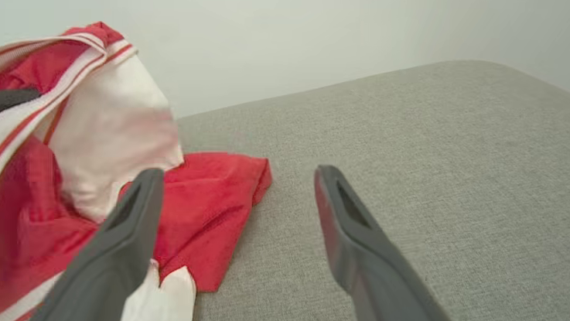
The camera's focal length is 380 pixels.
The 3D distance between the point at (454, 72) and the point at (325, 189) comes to 18 in.
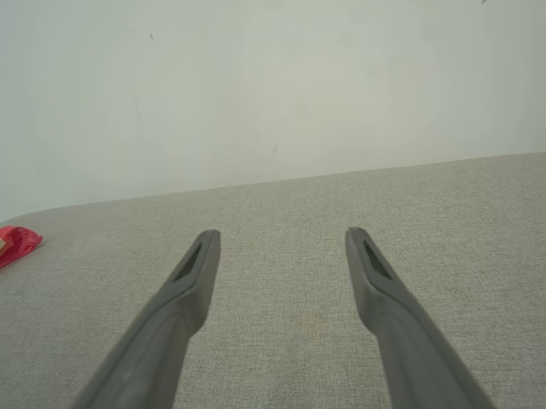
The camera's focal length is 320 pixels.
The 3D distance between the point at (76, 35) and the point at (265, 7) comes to 15 in.
